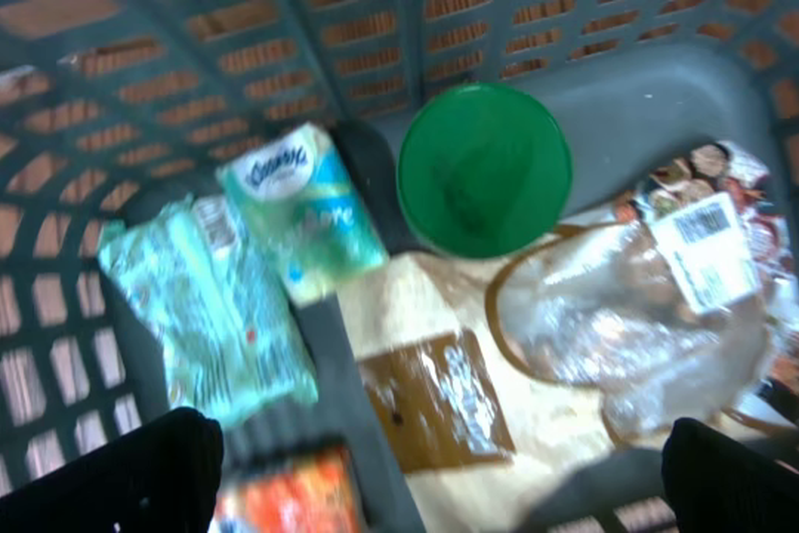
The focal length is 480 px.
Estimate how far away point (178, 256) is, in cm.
23.3
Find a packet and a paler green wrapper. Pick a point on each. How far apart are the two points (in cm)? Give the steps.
Packet: at (292, 193), depth ≈ 22.0 cm
Paler green wrapper: at (196, 280), depth ≈ 23.5 cm
Difference across the image ≈ 6.6 cm
Depth difference = 23.5 − 22.0 = 1.5 cm
Straight-line distance = √(difference across the image² + depth difference²) = √(6.6² + 1.5²) = 6.8 cm
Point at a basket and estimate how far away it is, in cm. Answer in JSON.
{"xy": [125, 91], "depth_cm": 16.0}
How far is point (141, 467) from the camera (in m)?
0.07
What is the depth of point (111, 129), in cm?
18.2
